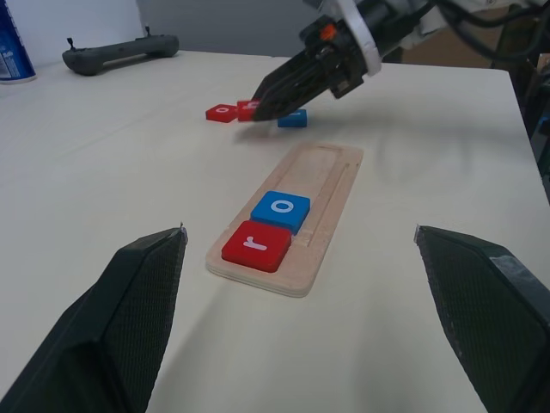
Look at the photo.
range to the spot at (287,170) = 30.7 cm.
deeper of the spot at (319,89) and the spot at (131,361) = The spot at (319,89).
camera range to the spot at (241,342) = 16.8 cm.
camera depth of the spot at (290,253) = 21.5 cm.
the spot at (210,369) camera depth = 15.5 cm.
measured depth of the spot at (358,385) = 14.7 cm.
